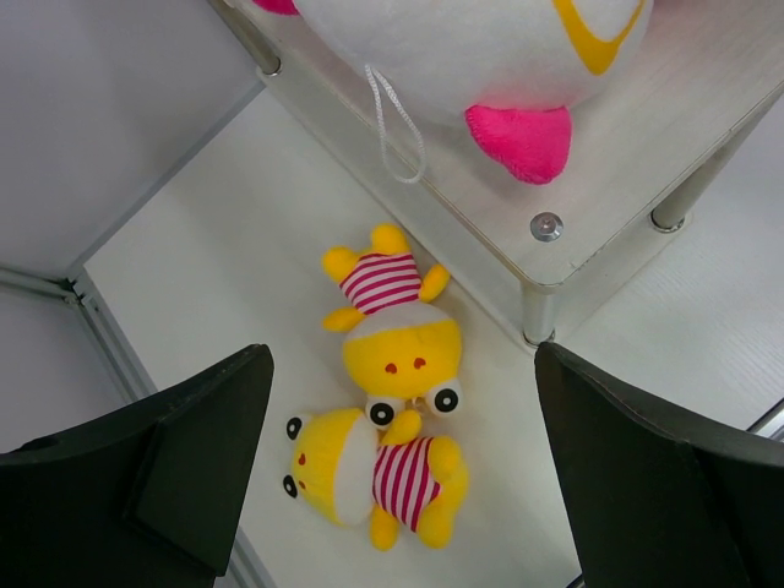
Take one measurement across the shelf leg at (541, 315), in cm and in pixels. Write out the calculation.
True size ≈ 2.2 cm
Endpoints: (523, 316), (554, 315)
Apparent size = √((554 − 523)² + (316 − 315)²) = 31 px
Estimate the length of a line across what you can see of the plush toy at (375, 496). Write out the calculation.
True size ≈ 10.6 cm
Endpoints: (374, 545), (377, 430)
Apparent size = √((377 − 374)² + (545 − 430)²) = 115 px
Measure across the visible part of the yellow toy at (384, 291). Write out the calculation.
True size ≈ 18.1 cm
Endpoints: (372, 232), (407, 401)
Apparent size = √((407 − 372)² + (401 − 232)²) = 173 px
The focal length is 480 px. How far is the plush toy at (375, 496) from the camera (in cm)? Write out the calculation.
Depth = focal length × true size / apparent size = 480 × 10.6 / 115 = 44.2 cm
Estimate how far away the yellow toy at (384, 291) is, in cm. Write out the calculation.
Depth = focal length × true size / apparent size = 480 × 18.1 / 173 = 50.2 cm
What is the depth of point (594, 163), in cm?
18.2
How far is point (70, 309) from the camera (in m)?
0.71
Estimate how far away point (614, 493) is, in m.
0.09
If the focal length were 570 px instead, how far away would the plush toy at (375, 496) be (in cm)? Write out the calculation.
Depth = focal length × true size / apparent size = 570 × 10.6 / 115 = 52.5 cm
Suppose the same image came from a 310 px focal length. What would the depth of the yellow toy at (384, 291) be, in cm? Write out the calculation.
Depth = focal length × true size / apparent size = 310 × 18.1 / 173 = 32.4 cm
